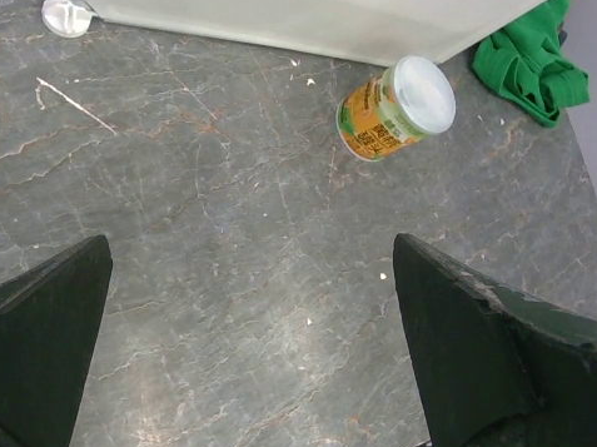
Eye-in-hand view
How about the labelled can, does it exceed 6 in across? Return a boolean.
False
What's the physical length of the labelled can? Tell me briefly.
The overall length of the labelled can works out to 4.3 in.
